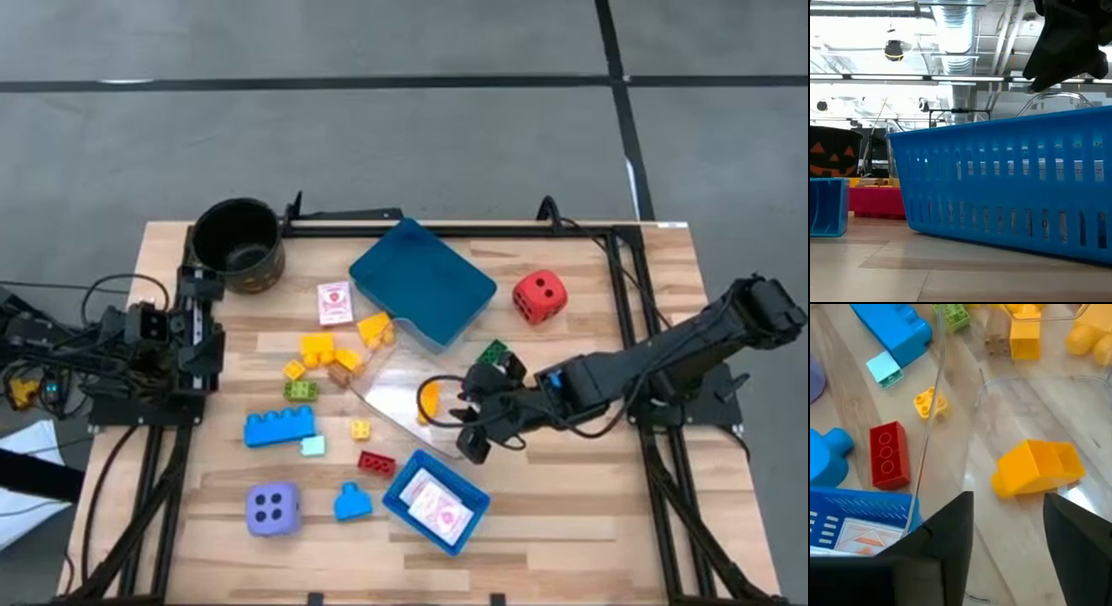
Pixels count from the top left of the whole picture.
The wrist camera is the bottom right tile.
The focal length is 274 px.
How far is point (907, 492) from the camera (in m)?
0.275
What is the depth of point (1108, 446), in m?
0.261
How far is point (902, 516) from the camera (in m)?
0.244
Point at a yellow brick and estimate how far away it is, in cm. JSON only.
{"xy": [1038, 467], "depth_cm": 20.6}
